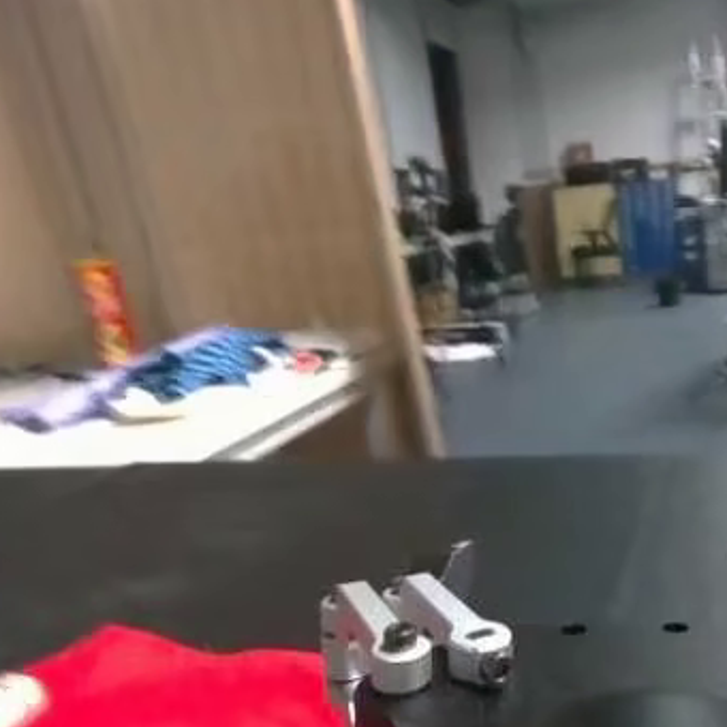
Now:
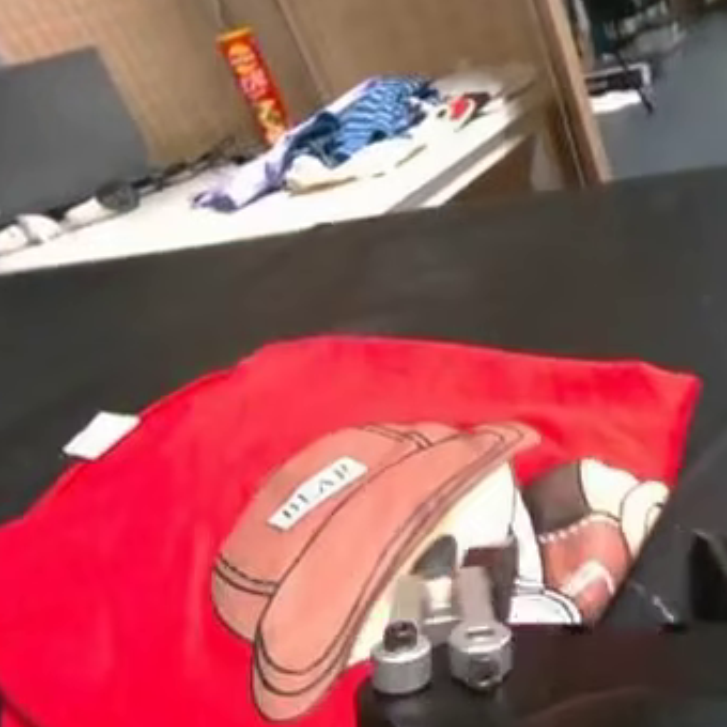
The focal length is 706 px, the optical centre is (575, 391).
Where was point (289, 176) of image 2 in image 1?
[115, 406]
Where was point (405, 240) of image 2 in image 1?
[220, 492]
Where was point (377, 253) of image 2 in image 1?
[187, 502]
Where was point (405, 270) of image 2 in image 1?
[210, 524]
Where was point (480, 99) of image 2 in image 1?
[326, 356]
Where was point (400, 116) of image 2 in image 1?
[243, 364]
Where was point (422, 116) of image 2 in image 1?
[266, 366]
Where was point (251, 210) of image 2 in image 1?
[66, 434]
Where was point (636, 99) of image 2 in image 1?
[490, 352]
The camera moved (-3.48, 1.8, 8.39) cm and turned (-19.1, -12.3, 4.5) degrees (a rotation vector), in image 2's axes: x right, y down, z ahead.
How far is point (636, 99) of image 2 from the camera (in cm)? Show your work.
Match in image 1: (490, 352)
Lens distortion: small
Without the rotation = (490, 352) rotated by (19.1, 12.3, -4.5) degrees = (630, 103)
Parallax in x = 630 − 636 = -6 px, too small to triangulate
Depth ≈ 445.0 cm
